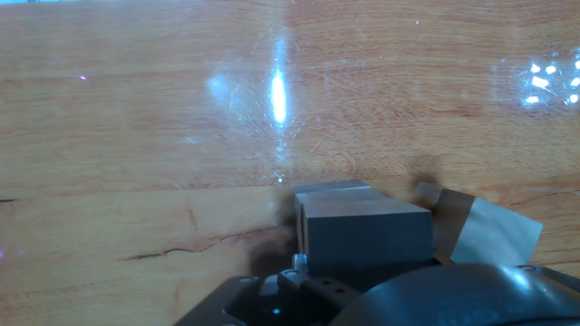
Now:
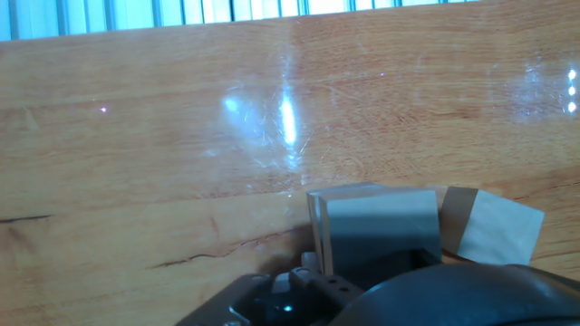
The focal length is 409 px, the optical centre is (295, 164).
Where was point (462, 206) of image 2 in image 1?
[457, 212]
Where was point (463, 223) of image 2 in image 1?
[458, 229]
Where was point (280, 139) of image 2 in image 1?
[267, 129]
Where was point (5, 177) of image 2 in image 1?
out of view
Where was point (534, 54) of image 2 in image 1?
[544, 51]
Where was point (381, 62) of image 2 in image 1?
[381, 51]
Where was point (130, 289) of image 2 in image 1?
[101, 281]
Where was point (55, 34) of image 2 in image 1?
[24, 1]
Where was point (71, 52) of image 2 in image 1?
[41, 21]
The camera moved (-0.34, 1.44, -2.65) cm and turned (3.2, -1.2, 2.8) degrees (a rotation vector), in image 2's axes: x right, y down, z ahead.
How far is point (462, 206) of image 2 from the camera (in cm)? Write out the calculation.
In image 1: (457, 212)
Lens distortion: small
With the camera's turn undone = (457, 212) rotated by (-3.2, 1.2, -2.8) degrees = (471, 227)
Shift in y = 227 - 206 = 21 px
Pixels from centre = 227 - 164 = 63 px
Depth = (focal length * move down - pixels from centre * move ahead) / shift = (409 * 1.44 - 63 * (-2.65)) / 21 = (588.96 - (-166.95)) / 21 = 755.91 / 21 = 36.0 cm
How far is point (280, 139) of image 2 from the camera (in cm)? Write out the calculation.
In image 1: (267, 129)
Lens distortion: small
With the camera's turn undone = (267, 129) rotated by (-3.2, 1.2, -2.8) degrees = (275, 153)
Shift in y = 153 - 139 = 14 px
Pixels from centre = 153 - 164 = -11 px
Depth = (focal length * move down - pixels from centre * move ahead) / shift = (409 * 1.44 - (-11) * (-2.65)) / 14 = (588.96 - 29.15) / 14 = 559.81 / 14 = 40.0 cm
